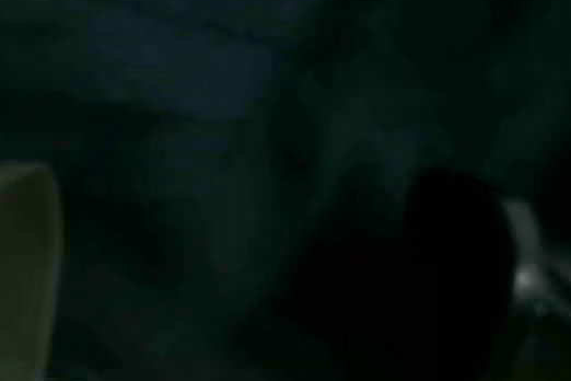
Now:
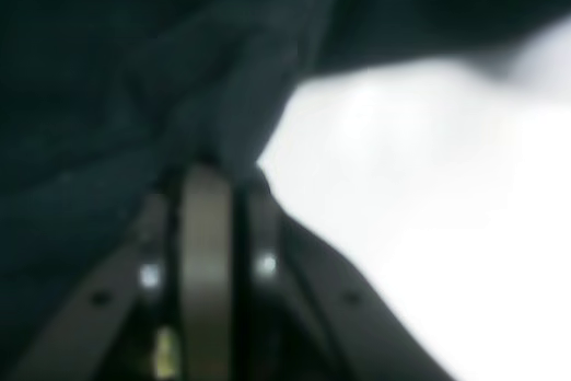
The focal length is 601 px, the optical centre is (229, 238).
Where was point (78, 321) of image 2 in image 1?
on the gripper
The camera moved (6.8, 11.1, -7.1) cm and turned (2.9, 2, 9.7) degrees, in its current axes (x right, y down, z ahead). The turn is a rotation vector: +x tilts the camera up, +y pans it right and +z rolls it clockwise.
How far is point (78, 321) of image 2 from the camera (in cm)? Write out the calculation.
Same point in image 1: it moves with the camera, so can't triangulate
Depth by eye ≈ 7.9 cm
